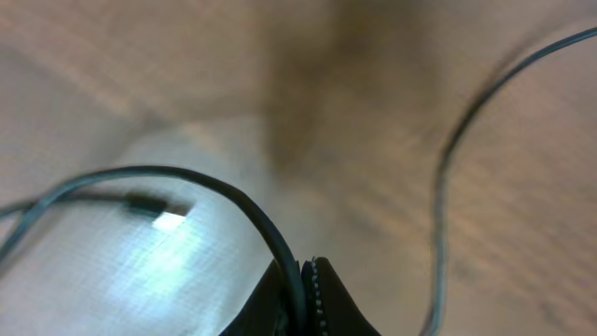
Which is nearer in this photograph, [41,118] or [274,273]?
[274,273]

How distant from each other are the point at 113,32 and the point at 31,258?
0.448 ft

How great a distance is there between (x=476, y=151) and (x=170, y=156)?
0.19 meters

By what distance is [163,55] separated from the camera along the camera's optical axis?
167 millimetres

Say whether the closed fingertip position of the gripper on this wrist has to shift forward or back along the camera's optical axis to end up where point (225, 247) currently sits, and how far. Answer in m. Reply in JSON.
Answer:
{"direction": "forward", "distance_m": 0.092}

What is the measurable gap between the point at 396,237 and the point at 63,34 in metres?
0.23

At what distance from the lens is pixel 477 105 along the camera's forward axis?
19.6 cm

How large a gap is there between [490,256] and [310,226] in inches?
5.22

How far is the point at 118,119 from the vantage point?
16.8 cm

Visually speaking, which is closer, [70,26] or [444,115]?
[70,26]

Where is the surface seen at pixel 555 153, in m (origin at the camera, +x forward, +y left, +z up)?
(0.209, -0.178, 0.010)

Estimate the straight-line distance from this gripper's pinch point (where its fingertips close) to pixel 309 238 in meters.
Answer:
0.10

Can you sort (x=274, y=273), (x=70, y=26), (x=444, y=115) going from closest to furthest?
(x=274, y=273)
(x=70, y=26)
(x=444, y=115)

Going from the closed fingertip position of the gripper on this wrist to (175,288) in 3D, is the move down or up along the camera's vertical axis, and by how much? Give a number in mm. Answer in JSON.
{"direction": "down", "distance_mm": 41}

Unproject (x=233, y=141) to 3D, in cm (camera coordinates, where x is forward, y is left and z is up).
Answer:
(17.9, 3.9, 1.6)

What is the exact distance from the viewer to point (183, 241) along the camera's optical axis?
18.3 cm

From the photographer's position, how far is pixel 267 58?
175 millimetres

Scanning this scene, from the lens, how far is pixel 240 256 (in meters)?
0.19

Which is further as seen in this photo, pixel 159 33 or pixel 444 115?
pixel 444 115

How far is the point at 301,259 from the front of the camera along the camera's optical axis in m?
0.19

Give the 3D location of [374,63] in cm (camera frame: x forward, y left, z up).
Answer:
(18.3, -4.5, 6.4)

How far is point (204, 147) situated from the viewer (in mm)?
177

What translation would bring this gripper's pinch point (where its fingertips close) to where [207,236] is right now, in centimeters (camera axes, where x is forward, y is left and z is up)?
(8.9, 5.6, -0.8)

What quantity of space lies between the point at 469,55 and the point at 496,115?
0.143 ft

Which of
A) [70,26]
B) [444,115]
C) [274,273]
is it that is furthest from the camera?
[444,115]

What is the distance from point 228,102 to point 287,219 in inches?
3.12

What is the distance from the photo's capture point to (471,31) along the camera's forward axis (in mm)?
189
